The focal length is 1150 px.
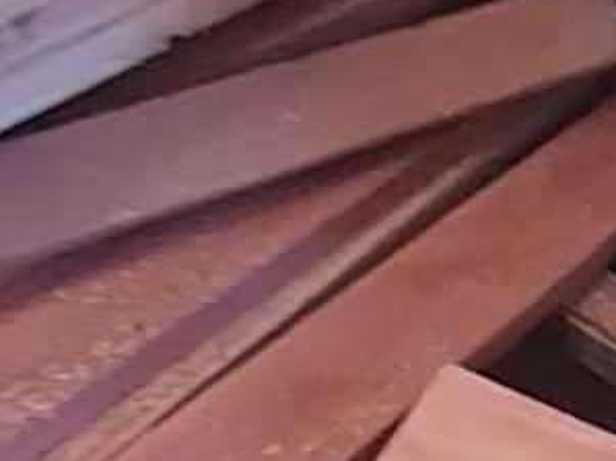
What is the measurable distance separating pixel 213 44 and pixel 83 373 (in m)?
0.265

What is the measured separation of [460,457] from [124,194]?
0.967 ft

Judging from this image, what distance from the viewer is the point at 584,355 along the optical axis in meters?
0.872

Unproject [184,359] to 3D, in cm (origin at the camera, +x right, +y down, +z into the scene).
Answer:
(-8.3, 8.9, 79.4)

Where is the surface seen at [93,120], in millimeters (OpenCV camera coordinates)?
(-144, -74, 812)

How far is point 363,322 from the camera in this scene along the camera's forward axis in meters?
0.835

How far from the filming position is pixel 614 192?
0.937 meters

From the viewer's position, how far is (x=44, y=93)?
79.0 centimetres

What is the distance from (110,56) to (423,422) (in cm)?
33.1

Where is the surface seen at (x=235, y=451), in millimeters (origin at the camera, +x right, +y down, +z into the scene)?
(-46, 144, 743)

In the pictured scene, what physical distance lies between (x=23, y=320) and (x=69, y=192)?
9.0 centimetres

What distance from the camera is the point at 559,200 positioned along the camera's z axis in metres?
0.933

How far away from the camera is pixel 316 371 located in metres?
0.795

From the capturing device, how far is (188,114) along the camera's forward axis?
0.846 metres

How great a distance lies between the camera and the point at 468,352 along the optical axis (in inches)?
31.83

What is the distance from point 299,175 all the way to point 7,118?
213 millimetres

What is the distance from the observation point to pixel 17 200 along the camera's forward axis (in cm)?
77.7
